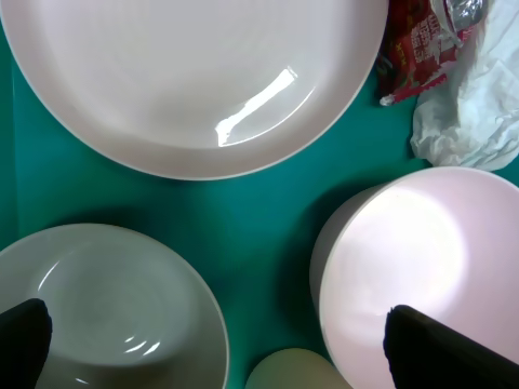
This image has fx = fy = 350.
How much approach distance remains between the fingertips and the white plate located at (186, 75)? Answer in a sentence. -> Along the tool axis, the white plate located at (186, 75) sits beyond the tool tip by 12.4 cm.
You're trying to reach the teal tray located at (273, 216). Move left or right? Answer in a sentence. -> With the gripper as reference, the teal tray located at (273, 216) sits to the right.
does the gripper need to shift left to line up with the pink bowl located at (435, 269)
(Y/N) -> N
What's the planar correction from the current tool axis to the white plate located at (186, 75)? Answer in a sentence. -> To center the white plate located at (186, 75) on the tool axis, the gripper moves 1.7 cm left and 4.8 cm up.
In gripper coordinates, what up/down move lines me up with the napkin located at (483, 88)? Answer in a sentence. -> The up/down offset of the napkin located at (483, 88) from the tool axis, in gripper coordinates, is 4.5 cm up.
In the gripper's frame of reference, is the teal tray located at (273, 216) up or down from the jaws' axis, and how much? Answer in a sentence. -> In the end effector's frame, the vertical correction needed to align with the teal tray located at (273, 216) is 2.6 cm down.
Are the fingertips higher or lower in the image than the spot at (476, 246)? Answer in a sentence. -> The fingertips are lower in the image.
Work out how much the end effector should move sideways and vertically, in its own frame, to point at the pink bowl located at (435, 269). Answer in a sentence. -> The in-plane displacement from the gripper axis to the pink bowl located at (435, 269) amounts to 12.9 cm right and 5.8 cm down.
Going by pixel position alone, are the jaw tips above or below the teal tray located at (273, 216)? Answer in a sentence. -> The jaw tips appear below the teal tray located at (273, 216) in the photo.
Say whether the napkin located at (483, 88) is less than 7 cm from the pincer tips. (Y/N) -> N
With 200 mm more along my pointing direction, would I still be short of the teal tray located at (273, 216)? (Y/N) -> N
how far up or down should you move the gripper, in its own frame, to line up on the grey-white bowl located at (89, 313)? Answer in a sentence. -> The up/down move of the end effector in its own frame that lines it up with the grey-white bowl located at (89, 313) is 7.1 cm down.
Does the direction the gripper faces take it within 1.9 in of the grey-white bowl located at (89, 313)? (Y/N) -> N
